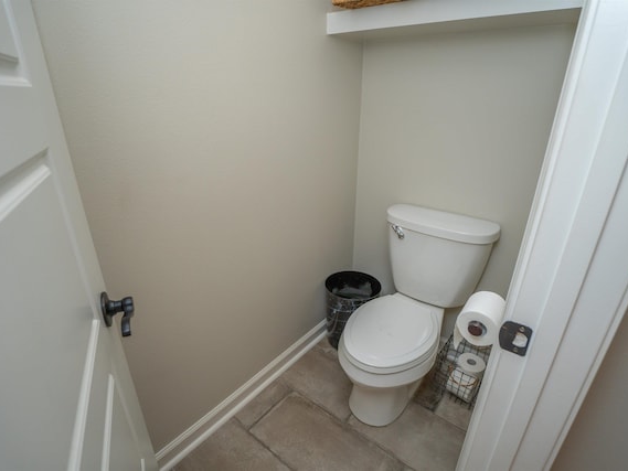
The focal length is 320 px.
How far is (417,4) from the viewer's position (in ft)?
4.00

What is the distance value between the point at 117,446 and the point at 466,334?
0.82 metres

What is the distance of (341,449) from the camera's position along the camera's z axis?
136cm

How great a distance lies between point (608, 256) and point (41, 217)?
828 millimetres

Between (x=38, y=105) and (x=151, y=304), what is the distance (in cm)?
76

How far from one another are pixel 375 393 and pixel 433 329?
38 cm

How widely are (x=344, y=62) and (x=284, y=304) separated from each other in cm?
124

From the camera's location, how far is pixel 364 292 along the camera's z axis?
2.00 m

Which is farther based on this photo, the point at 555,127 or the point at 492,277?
the point at 492,277

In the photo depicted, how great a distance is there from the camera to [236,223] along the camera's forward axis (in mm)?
1270

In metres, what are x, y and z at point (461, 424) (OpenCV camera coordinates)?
(0.68, 0.87, 1.49)

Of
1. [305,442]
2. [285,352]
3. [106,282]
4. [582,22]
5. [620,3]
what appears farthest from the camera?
[285,352]

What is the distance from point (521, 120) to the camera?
4.41 ft

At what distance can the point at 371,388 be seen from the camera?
1.31m

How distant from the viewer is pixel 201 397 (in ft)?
4.41

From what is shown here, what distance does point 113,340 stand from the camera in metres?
0.74

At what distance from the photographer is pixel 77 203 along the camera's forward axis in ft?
2.08

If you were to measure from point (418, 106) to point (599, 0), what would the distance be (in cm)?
116

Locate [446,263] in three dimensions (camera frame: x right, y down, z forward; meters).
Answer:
(0.60, 0.13, 1.47)

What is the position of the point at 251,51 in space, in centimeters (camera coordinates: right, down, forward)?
(-23, -66, 114)

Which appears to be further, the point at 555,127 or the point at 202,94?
the point at 202,94

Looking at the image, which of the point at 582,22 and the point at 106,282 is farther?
the point at 106,282

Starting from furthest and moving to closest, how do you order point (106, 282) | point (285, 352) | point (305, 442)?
point (285, 352) > point (305, 442) > point (106, 282)
